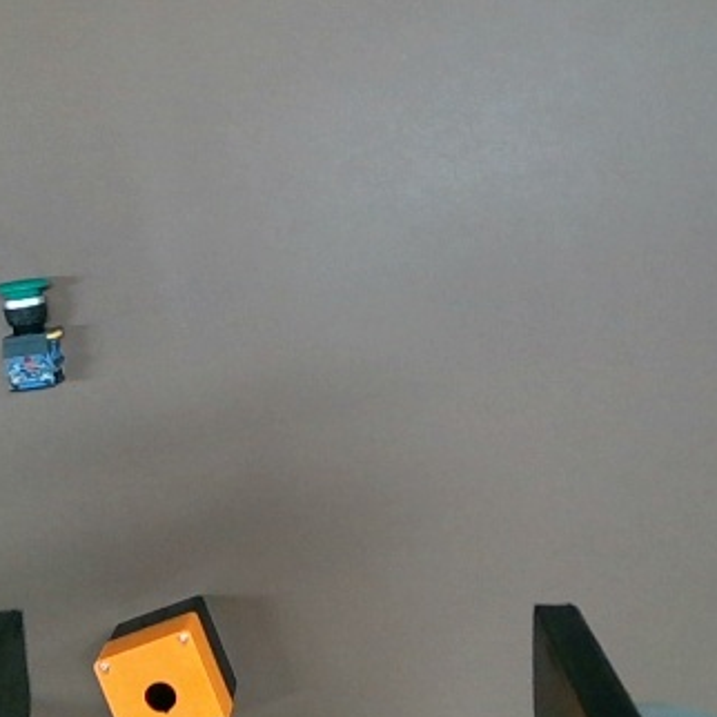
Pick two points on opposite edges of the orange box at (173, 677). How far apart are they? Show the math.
True span ≈ 8.5 cm
Edges: (108, 703), (225, 658)
Apparent span = √((225 − 108)² + (703 − 658)²) = 125 px
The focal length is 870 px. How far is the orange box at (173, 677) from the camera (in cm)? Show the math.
Distance from the camera = focal length × true span ÷ apparent span = 870 × 8.5 ÷ 125 = 59.2 cm
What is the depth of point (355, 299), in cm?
63.5
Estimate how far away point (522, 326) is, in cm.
63.6
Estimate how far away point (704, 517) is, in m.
0.645
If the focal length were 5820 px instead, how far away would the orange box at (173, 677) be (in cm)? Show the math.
Distance from the camera = focal length × true span ÷ apparent span = 5820 × 8.5 ÷ 125 = 395.8 cm
